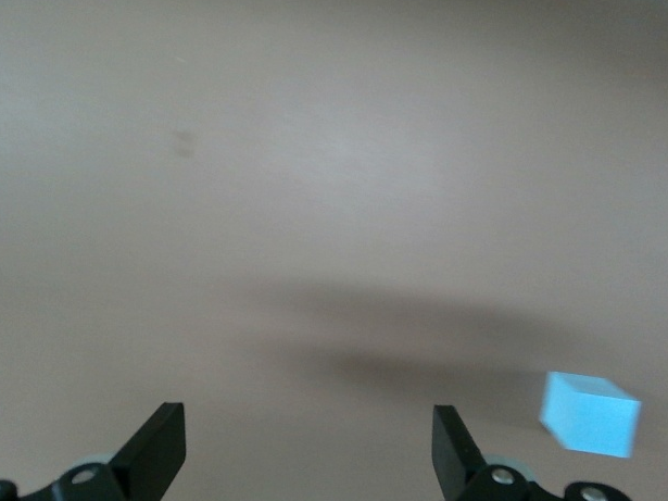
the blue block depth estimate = 16.4 inches
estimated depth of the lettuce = No lettuce in view
